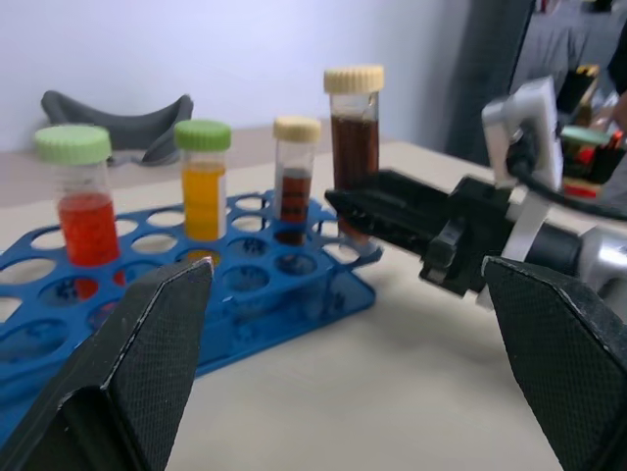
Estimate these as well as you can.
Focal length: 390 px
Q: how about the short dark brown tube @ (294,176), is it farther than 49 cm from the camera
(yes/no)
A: no
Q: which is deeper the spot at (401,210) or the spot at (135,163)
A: the spot at (135,163)
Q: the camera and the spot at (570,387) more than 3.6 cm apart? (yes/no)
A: yes
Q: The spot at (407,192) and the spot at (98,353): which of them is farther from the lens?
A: the spot at (407,192)
